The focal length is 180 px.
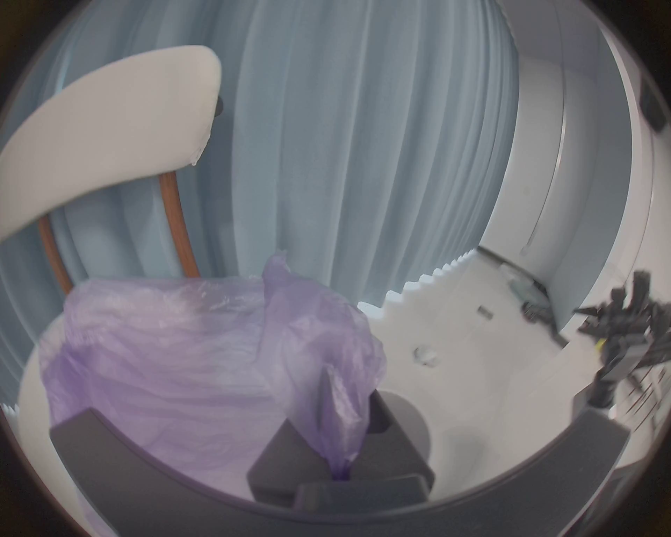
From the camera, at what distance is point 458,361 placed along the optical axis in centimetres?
66.2

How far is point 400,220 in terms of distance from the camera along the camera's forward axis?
64.5cm

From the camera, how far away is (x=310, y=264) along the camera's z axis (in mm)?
475

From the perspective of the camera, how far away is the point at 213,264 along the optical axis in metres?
0.407

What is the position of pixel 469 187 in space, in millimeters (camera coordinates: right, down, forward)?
(842, -514, 913)

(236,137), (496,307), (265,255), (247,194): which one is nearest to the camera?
(236,137)

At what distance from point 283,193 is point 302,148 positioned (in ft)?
0.355

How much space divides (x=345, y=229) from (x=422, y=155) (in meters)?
0.376

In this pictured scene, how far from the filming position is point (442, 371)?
0.621 m

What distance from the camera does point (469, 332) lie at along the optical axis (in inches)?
32.11

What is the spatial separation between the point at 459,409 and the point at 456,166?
3.409 feet

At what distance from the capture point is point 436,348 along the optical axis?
28.38 inches

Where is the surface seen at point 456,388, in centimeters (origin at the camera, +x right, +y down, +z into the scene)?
(48.1, 47.5, 55.3)

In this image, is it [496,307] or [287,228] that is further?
[496,307]

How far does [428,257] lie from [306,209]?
3.006 ft

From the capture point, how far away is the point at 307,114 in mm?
286

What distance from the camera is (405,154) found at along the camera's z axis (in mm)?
527

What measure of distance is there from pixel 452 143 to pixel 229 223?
856mm

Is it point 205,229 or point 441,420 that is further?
point 441,420

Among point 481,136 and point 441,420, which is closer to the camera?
point 441,420

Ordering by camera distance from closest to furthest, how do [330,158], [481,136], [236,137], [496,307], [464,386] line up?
[236,137], [330,158], [464,386], [481,136], [496,307]

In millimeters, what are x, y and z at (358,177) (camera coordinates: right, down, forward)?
(63, -252, 462)

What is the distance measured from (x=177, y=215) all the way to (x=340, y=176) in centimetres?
31.2
